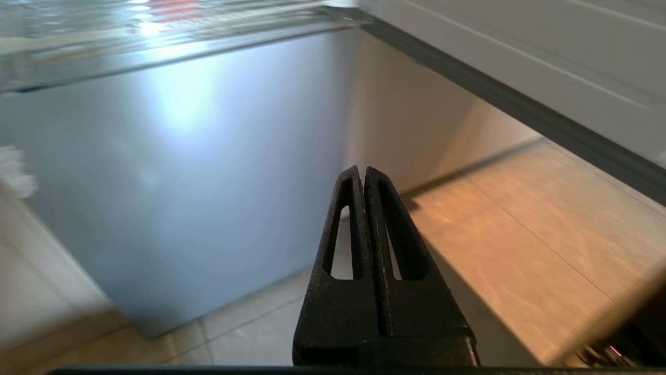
lens-to-spot at pixel [66, 324] distance - 83.3 cm
the spot at pixel [459, 75] depth (from camera) - 41.6 cm
the spot at pixel [31, 149] camera depth - 46.8 cm
lens-to-spot at pixel [180, 213] distance - 67.8 cm
range the spot at pixel [66, 324] to the spot at pixel [243, 269] - 45.2 cm
camera range to the spot at pixel [243, 269] - 91.3 cm
distance camera to the spot at pixel [390, 114] - 83.3 cm
the spot at pixel [169, 26] camera depth - 50.6 cm
